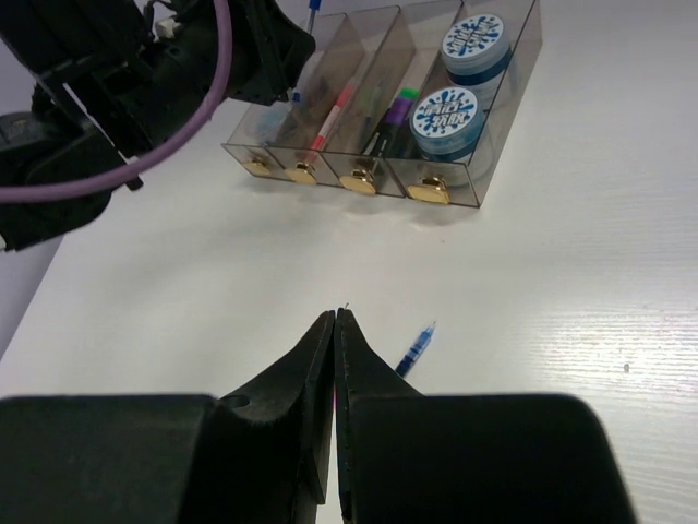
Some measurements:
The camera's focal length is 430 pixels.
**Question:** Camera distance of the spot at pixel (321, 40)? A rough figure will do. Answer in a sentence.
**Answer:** The camera sees the spot at pixel (321, 40) at a depth of 59 centimeters.

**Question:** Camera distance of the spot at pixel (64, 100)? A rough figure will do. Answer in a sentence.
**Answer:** The camera sees the spot at pixel (64, 100) at a depth of 24 centimeters.

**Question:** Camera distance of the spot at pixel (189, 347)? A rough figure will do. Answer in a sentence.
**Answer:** The camera sees the spot at pixel (189, 347) at a depth of 48 centimeters.

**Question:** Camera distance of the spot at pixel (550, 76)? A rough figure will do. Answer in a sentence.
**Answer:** The camera sees the spot at pixel (550, 76) at a depth of 44 centimeters.

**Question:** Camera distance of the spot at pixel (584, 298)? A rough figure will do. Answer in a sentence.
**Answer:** The camera sees the spot at pixel (584, 298) at a depth of 33 centimeters.

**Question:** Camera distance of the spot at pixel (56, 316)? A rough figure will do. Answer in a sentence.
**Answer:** The camera sees the spot at pixel (56, 316) at a depth of 63 centimeters.

